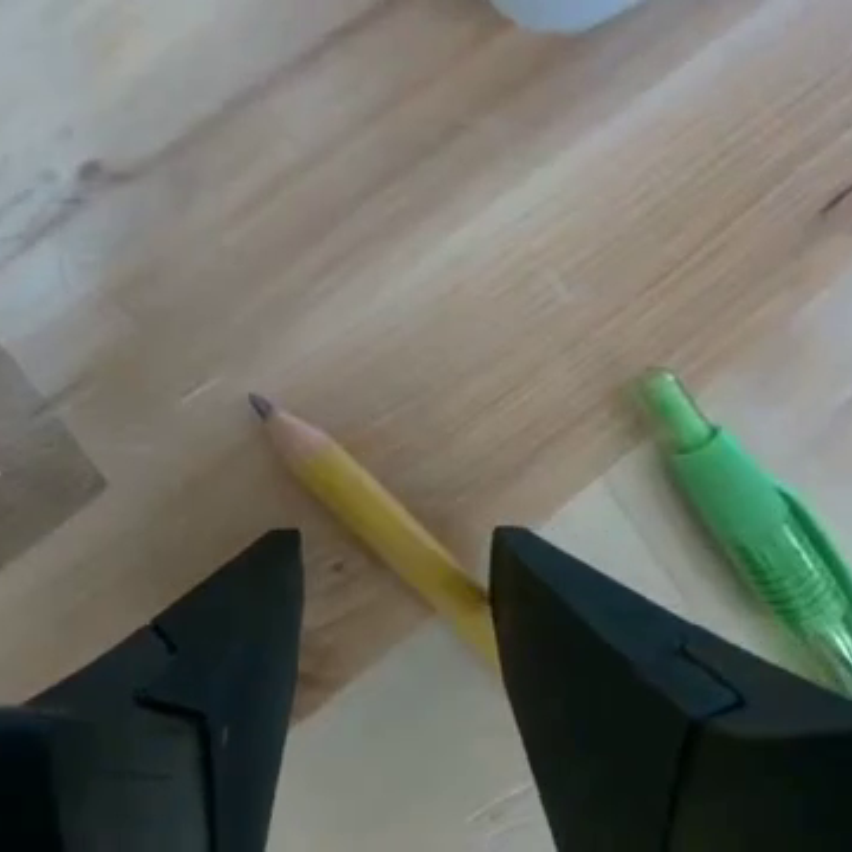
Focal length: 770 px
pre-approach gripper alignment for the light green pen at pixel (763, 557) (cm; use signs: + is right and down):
5.3, -0.1
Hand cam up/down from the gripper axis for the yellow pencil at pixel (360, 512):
up
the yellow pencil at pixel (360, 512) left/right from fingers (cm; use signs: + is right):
-0.6
